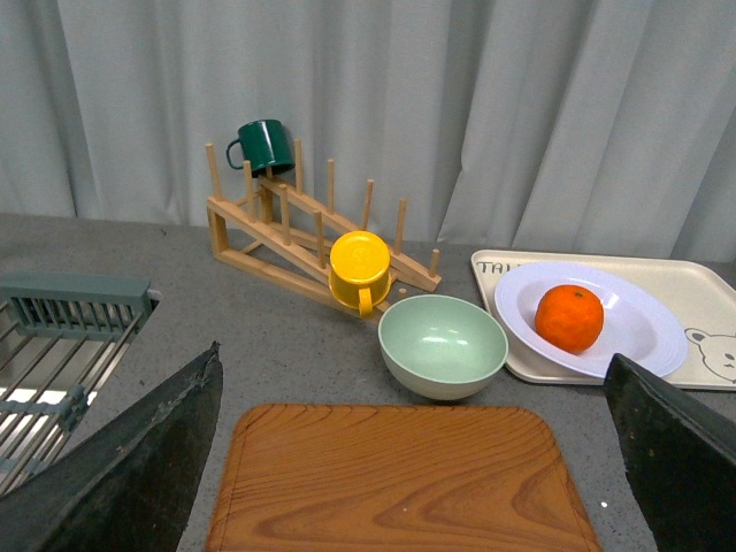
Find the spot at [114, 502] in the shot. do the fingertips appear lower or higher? higher
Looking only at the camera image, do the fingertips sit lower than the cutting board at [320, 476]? no
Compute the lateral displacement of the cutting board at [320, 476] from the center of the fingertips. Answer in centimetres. left 5.0
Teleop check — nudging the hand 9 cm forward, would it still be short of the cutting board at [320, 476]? yes
